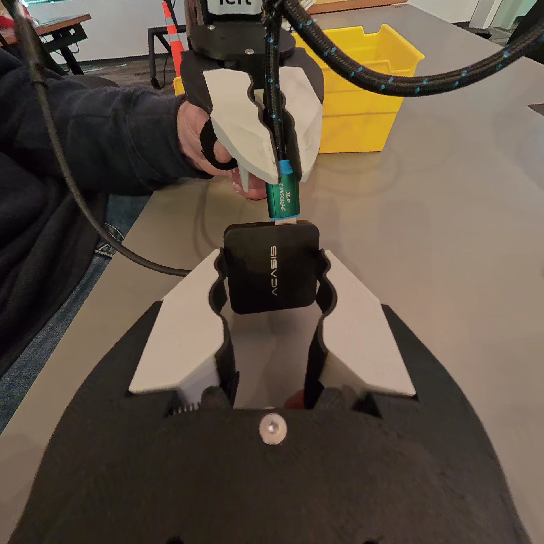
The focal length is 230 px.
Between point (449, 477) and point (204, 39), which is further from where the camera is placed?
point (204, 39)

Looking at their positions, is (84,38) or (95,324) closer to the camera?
(95,324)

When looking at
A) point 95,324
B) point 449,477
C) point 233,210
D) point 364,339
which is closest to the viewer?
point 449,477

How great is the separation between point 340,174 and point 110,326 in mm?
310

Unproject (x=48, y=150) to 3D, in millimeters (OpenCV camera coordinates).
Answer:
(-265, -143, 270)

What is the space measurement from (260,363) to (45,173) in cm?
35.8

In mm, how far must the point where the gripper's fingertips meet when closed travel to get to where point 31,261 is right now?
239

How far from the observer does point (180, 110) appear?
0.235 meters

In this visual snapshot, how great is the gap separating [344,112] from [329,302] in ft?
0.963

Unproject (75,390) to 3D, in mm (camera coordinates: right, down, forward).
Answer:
(-145, 87, 168)

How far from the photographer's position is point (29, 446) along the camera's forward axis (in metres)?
0.149

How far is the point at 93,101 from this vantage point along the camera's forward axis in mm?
252

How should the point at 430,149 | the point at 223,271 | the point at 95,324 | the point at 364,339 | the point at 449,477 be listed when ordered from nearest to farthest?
1. the point at 449,477
2. the point at 364,339
3. the point at 223,271
4. the point at 95,324
5. the point at 430,149

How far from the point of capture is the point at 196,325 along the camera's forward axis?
0.261 ft

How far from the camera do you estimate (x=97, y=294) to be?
0.220 meters

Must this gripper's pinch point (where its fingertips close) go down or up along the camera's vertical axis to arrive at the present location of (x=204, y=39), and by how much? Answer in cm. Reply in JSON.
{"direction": "up", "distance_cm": 14.2}

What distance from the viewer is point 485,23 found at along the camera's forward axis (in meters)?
3.278

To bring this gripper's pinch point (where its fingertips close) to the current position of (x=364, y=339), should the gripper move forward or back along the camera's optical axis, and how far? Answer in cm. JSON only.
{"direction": "back", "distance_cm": 7.7}

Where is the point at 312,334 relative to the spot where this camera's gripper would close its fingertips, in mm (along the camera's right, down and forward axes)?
(31, 64, 26)

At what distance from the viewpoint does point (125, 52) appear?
3665 mm

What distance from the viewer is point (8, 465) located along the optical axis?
14.4 centimetres

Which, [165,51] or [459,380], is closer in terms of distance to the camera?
[459,380]

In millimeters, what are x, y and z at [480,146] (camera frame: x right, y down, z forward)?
(290, -174, 317)

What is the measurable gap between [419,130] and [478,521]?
460 millimetres

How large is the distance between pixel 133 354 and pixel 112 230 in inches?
11.30

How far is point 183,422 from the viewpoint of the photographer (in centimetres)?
5.0

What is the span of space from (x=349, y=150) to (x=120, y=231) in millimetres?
333
